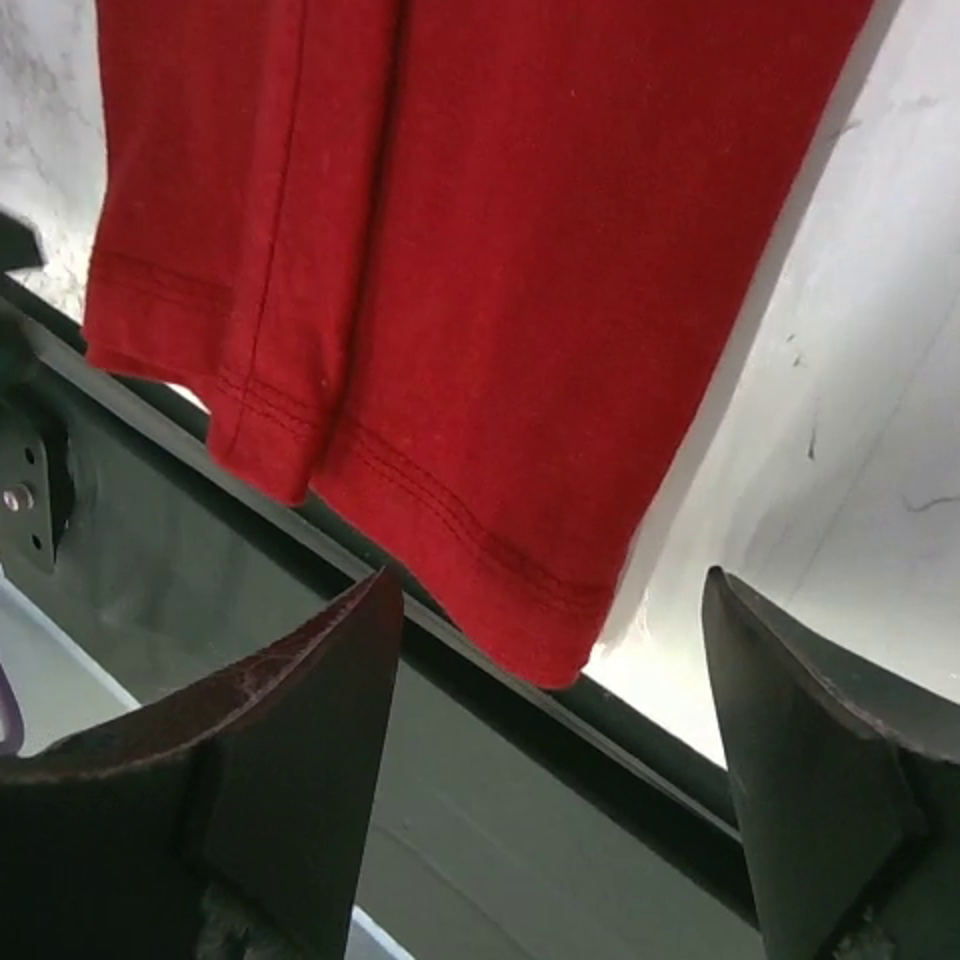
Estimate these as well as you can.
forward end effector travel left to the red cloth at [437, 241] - 0.064 m
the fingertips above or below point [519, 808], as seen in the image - above
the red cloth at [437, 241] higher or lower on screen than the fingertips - higher
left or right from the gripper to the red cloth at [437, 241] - left
